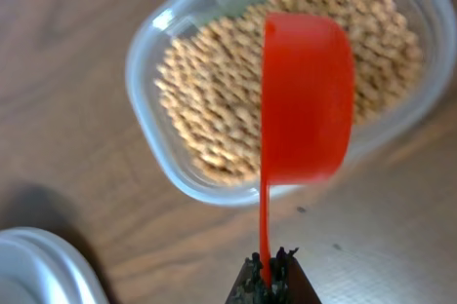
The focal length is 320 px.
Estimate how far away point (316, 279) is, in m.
0.226
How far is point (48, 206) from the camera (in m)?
0.286
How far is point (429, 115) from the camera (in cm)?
20.7
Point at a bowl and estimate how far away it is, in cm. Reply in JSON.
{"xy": [429, 14], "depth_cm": 14.5}
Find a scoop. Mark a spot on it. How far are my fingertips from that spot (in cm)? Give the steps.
Where the fingertips would meet: pixel (261, 289), depth ≈ 9.5 cm
Scoop: pixel (308, 81), depth ≈ 9.9 cm
Forward = object depth - fingertip depth = 9.9 - 9.5 = 0.4 cm
Right of the fingertips ≈ 1.4 cm
Down from the fingertips ≈ -6.4 cm
Distance = √(forward² + right² + down²) = √(0.4² + 1.4² + (-6.4)²) = 6.6 cm
